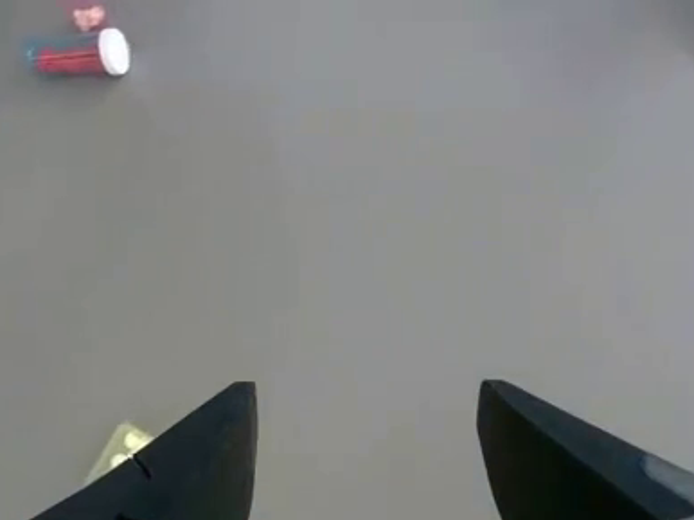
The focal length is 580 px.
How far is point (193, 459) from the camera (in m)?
0.07
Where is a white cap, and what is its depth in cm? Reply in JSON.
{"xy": [110, 38], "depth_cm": 35.7}
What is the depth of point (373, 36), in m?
0.36
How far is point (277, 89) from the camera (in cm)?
35.3
